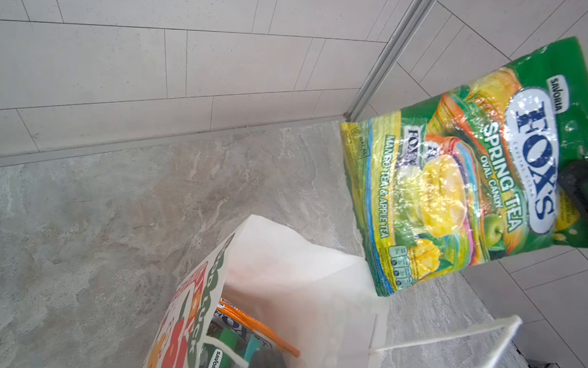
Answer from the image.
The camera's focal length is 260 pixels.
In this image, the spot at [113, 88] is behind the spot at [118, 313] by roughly 11 cm.
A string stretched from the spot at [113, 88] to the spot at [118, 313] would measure 35 cm.
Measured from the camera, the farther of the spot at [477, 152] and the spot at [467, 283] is the spot at [467, 283].
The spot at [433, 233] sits 19 cm from the camera.
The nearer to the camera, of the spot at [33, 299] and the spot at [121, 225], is the spot at [33, 299].
